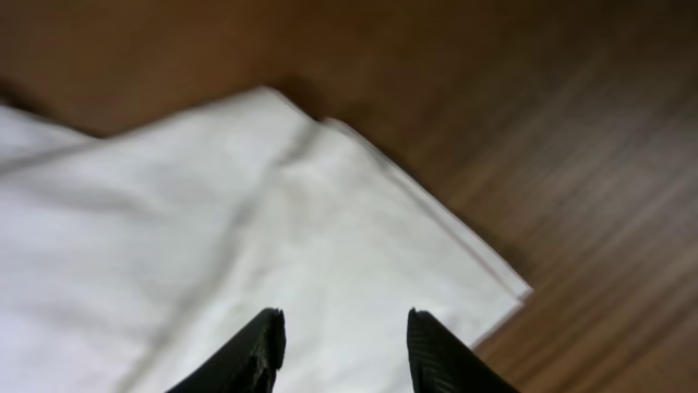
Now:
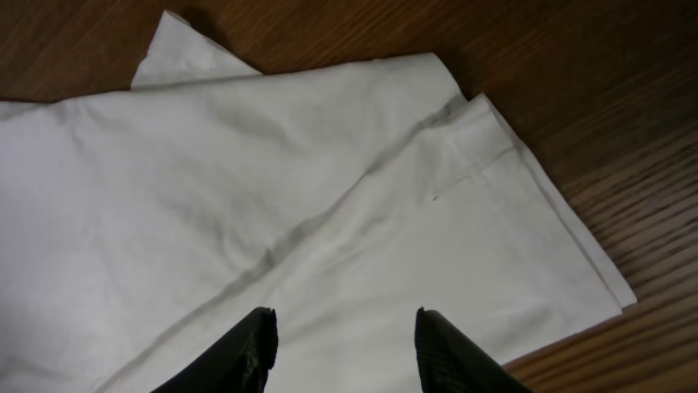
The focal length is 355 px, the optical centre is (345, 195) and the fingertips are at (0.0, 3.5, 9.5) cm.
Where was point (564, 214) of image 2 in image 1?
[445, 220]
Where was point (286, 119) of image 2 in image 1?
[134, 186]
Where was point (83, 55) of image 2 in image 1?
out of view
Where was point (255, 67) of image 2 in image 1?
[86, 132]
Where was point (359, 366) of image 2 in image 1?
out of view
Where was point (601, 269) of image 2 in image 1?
[491, 265]
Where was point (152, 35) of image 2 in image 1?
out of view
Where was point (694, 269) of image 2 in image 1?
[569, 244]
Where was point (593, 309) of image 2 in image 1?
[494, 306]
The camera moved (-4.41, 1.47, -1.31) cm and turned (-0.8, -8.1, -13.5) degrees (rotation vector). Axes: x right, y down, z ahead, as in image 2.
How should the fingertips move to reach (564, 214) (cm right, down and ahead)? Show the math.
In image 1: (445, 220)
Lens distortion: small
Corrected for the turn = (445, 220) rotated by (0.8, 8.1, 13.5) degrees = (492, 246)
Disparity in x = 492 − 564 = -72 px
Pixels from centre = 492 − 345 = 147 px
Depth = (focal length × move right − pixels from centre × move ahead) ÷ disparity = (355 × (-4.41) − 147 × (-1.31)) ÷ (-72) = (-1565.55 − (-192.57)) ÷ (-72) = -1372.98 ÷ (-72) = 19.1 cm
Right of the camera = (x − centre x) × depth ÷ focal length = (564 − 345) × 19.1 ÷ 355 = 11.8 cm
Down from the camera = (y − centre y) × depth ÷ focal length = (214 − 195) × 19.1 ÷ 355 = 1.0 cm
From the fingertips = (right, down, depth) − fingertips = (11.8, 1.0, 19.1) − (0.0, 3.5, 9.5) = (11.8, -2.5, 9.6) cm
Between the fingers? no
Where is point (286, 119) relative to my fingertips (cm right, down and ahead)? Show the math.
In image 1: (134, 186)
Lens distortion: small
Corrected for the turn = (134, 186) rotated by (0.8, 8.1, 13.5) degrees = (204, 142)
Disparity in x = 204 − 286 = -82 px
Pixels from centre = 204 − 345 = -141 px
Depth = (focal length × move right − pixels from centre × move ahead) ÷ disparity = (355 × (-4.41) − (-141) × (-1.31)) ÷ (-82) = (-1565.55 − 184.71) ÷ (-82) = -1750.26 ÷ (-82) = 21.3 cm
Right of the camera = (x − centre x) × depth ÷ focal length = (286 − 345) × 21.3 ÷ 355 = -3.5 cm
Down from the camera = (y − centre y) × depth ÷ focal length = (119 − 195) × 21.3 ÷ 355 = -4.6 cm
From the fingertips = (right, down, depth) − fingertips = (-3.5, -4.6, 21.3) − (0.0, 3.5, 9.5) = (-3.5, -8.1, 11.8) cm
Between the fingers? no
